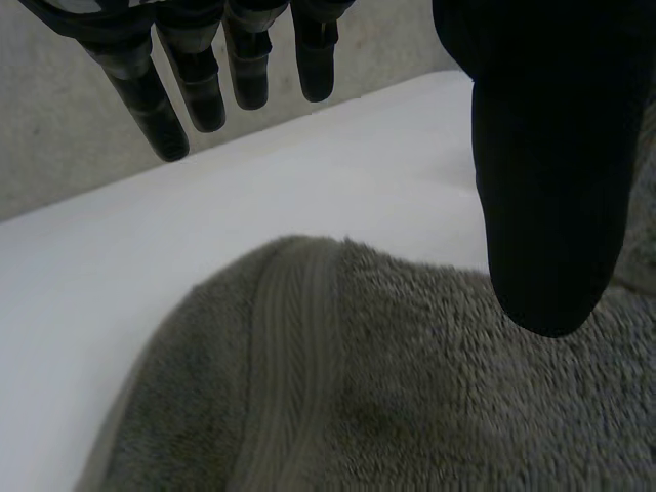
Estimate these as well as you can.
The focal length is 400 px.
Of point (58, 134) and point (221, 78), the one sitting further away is point (221, 78).
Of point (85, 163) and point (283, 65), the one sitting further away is point (283, 65).
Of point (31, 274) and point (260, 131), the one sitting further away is point (260, 131).
